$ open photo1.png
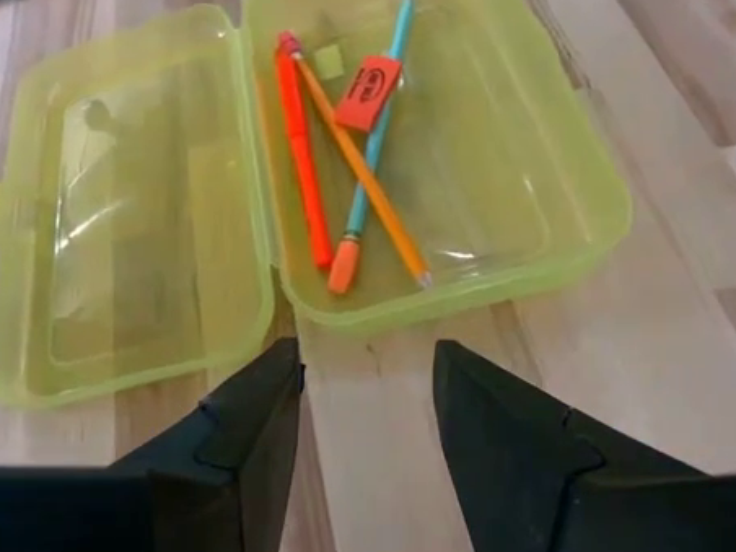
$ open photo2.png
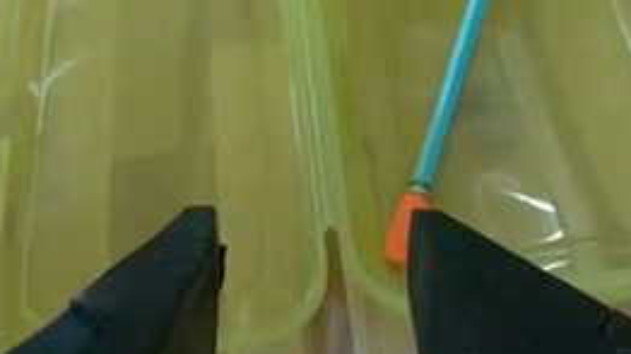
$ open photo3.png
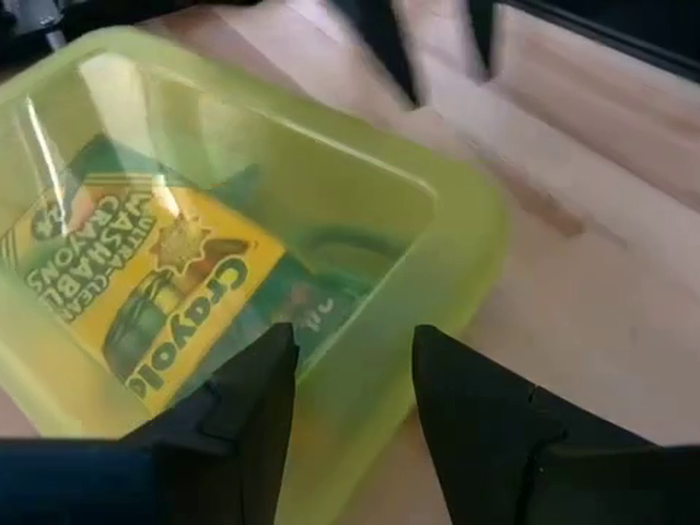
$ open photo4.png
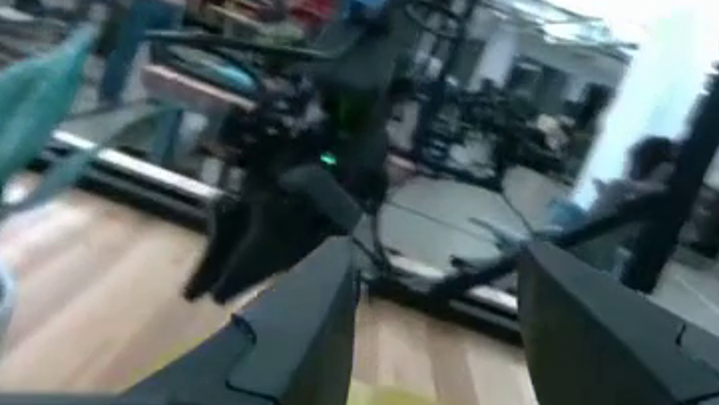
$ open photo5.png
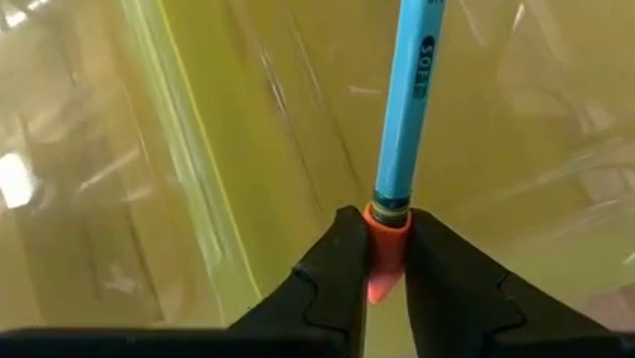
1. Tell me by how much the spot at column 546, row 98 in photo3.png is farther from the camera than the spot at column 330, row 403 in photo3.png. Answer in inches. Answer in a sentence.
Depth difference is 6.4 inches.
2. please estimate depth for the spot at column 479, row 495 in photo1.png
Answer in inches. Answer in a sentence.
Its depth is about 3.3 inches.
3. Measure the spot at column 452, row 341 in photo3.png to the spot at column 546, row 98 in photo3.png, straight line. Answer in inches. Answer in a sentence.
It comes to 9.1 inches.
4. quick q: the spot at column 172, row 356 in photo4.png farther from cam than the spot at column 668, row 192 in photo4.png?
Nope
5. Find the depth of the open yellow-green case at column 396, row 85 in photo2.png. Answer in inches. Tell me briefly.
Estimated at 12.6 inches.
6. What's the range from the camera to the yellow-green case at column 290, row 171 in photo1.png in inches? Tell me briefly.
Estimated at 11.0 inches.
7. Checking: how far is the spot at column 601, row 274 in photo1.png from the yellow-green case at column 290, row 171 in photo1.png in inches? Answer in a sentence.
It comes to 6.3 inches.
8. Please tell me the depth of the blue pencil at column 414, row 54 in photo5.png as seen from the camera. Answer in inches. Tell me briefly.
Around 3.0 inches.
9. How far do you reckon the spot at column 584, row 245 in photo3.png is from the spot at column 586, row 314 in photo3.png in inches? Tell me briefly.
Just about 1.4 inches.
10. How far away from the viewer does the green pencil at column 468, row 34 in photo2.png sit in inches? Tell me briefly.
Maybe 12.4 inches.
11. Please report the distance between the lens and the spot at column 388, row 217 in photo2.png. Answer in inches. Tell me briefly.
Estimated at 11.5 inches.
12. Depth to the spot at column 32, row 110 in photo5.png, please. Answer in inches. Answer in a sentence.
That's 7.1 inches.
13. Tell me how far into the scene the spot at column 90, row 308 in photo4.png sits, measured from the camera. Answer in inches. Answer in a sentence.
The camera is 20.5 inches from the spot at column 90, row 308 in photo4.png.
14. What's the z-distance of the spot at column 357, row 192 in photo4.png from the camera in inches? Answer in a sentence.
It's roughly 19.9 inches from the lens.
